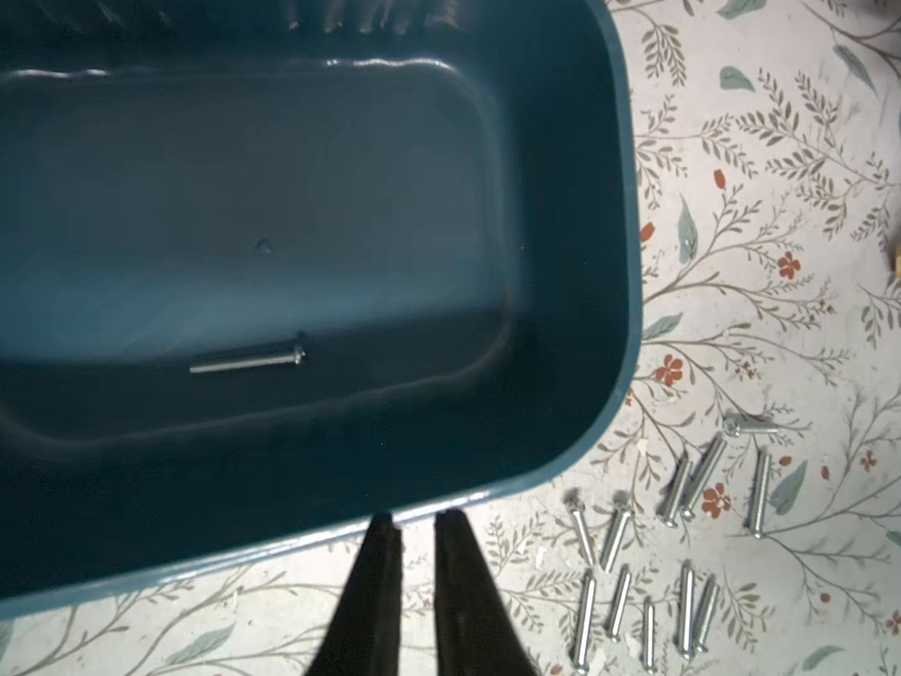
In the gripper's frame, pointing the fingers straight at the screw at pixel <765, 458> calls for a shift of 187 millimeters to the right and 91 millimeters down.
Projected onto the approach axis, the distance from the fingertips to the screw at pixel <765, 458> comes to 104 millimeters.
